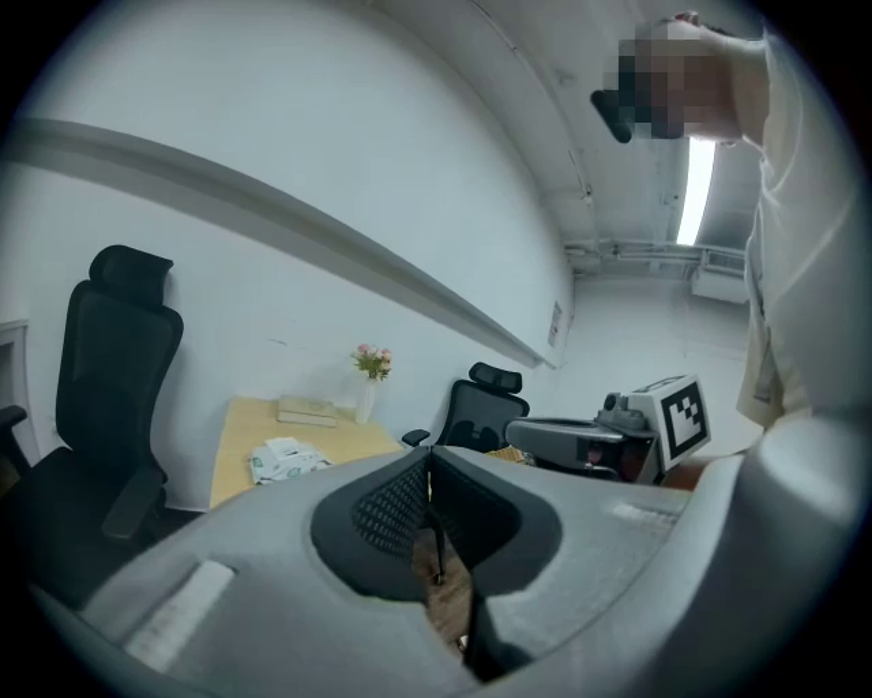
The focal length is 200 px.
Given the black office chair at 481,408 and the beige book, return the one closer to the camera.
beige book
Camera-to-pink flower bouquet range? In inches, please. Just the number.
31.7
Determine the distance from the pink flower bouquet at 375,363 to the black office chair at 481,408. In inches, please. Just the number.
32.7
